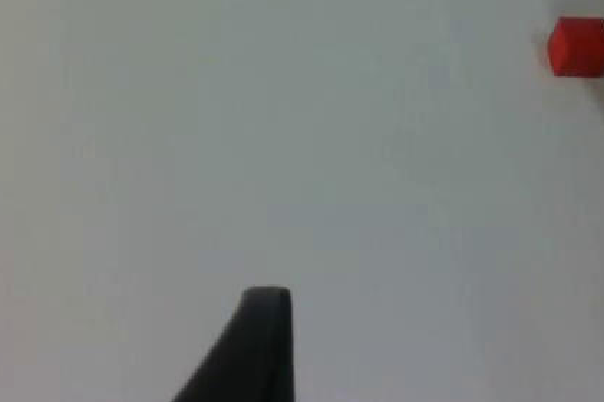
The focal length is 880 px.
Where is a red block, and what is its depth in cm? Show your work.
Location: (578, 42)
Endpoints: (580, 17), (580, 76)
Size in the image = 76 − 17 = 59 px
Actual size ≈ 3.7 cm
Depth = focal length × actual size ÷ size in the image = 880 × 3.7 ÷ 59 = 55.2 cm
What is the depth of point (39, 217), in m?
0.47
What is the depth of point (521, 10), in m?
0.60
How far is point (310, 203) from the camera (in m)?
0.49
